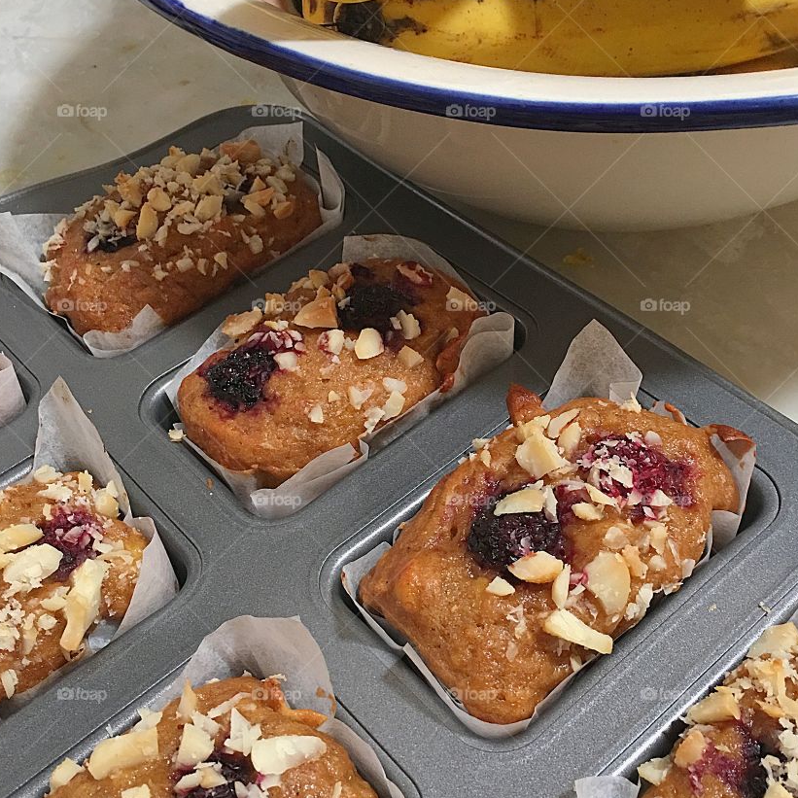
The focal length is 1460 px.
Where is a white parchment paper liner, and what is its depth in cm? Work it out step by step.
Location: (569, 381)
Edge pixels: (428, 679), (640, 373)
Size in pixels = √((640 - 428)² + (679 - 373)²) = 372 px
Physical size ≈ 9.6 cm
Depth = focal length · physical size / size in pixels = 1460 · 9.6 / 372 = 37.7 cm
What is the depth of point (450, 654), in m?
0.326
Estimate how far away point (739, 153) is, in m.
0.332
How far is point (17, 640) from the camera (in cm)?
33.3
